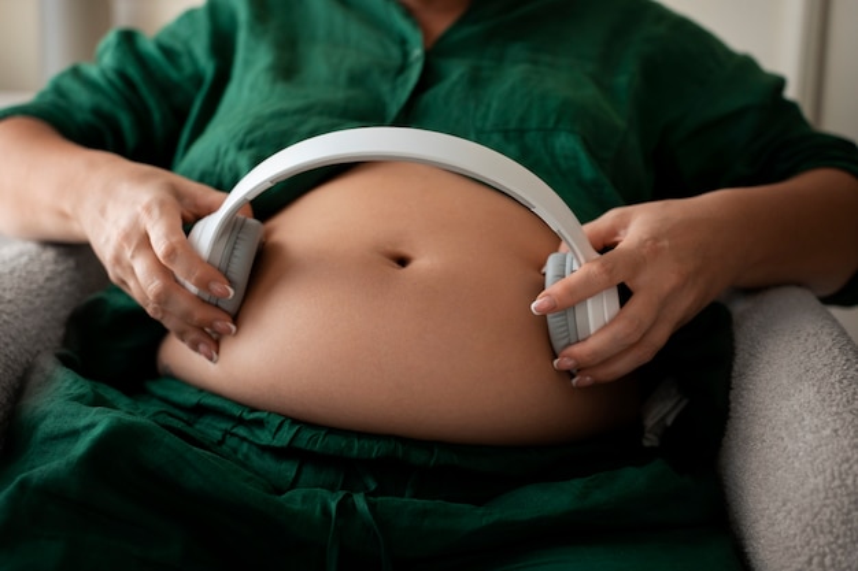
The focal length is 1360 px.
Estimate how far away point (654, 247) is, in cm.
96.1
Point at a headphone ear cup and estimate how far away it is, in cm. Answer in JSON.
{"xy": [561, 318], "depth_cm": 94.4}
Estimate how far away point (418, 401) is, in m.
0.941
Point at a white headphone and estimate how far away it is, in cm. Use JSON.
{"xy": [414, 148], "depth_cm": 86.2}
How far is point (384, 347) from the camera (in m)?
0.949
